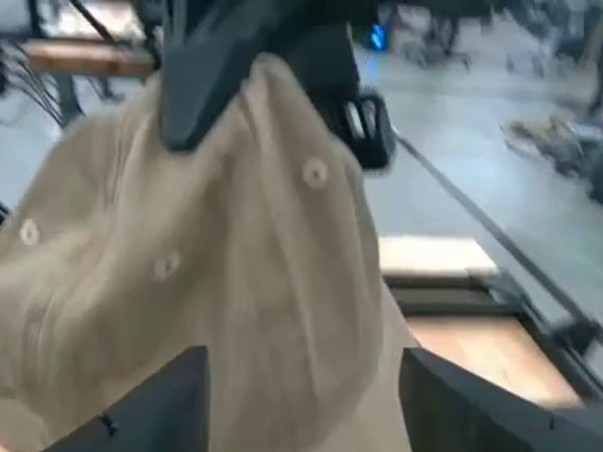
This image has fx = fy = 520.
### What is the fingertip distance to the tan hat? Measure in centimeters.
about 6.4 cm

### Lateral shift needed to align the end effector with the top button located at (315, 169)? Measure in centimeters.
right: 1.0 cm

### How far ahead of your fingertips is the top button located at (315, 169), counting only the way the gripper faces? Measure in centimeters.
about 6.3 cm

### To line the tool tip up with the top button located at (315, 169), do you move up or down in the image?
up

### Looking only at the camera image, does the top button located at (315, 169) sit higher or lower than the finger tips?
higher

